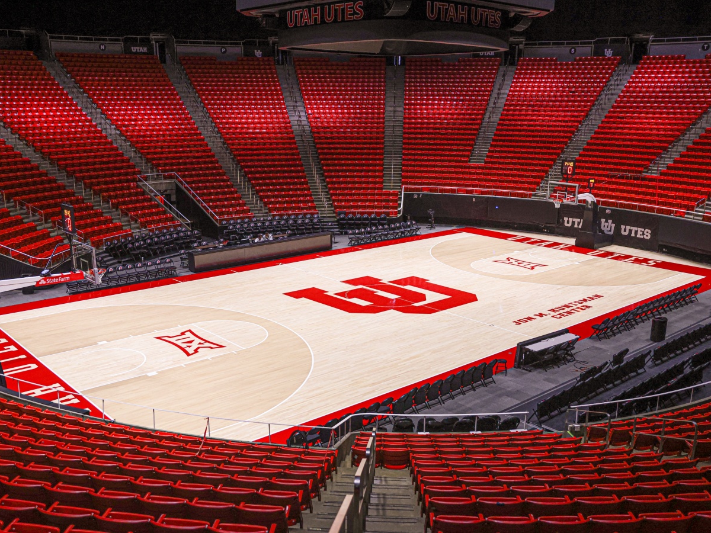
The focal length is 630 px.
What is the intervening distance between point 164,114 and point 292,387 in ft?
73.5

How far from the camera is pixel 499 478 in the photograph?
271 inches

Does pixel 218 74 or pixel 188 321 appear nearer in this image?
pixel 188 321

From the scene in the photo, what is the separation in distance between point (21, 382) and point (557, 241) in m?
21.4

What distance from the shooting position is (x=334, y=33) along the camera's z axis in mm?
14603

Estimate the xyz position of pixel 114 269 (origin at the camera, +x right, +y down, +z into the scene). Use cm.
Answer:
(-775, 9, 2067)

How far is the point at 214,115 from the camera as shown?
3258cm

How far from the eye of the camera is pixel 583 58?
35181 mm

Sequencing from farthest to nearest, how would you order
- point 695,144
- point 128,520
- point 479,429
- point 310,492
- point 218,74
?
point 218,74 → point 695,144 → point 479,429 → point 310,492 → point 128,520

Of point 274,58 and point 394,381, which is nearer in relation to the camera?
point 394,381

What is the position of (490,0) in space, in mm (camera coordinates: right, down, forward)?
(2914, -5716, 13453)

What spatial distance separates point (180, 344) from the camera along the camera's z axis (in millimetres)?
15249

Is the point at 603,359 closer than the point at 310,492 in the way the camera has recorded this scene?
No

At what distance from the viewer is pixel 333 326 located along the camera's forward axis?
656 inches

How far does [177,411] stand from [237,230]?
47.4 ft

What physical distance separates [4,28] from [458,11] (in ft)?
83.5

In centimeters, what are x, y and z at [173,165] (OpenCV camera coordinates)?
(-817, -455, 2879)

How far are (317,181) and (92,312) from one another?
15.2 metres

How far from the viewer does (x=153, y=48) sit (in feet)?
112

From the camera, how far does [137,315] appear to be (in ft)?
57.0

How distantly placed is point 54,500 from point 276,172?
25.7 meters

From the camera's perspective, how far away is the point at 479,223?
30.6 metres

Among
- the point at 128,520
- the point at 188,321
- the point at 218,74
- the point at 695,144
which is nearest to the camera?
the point at 128,520
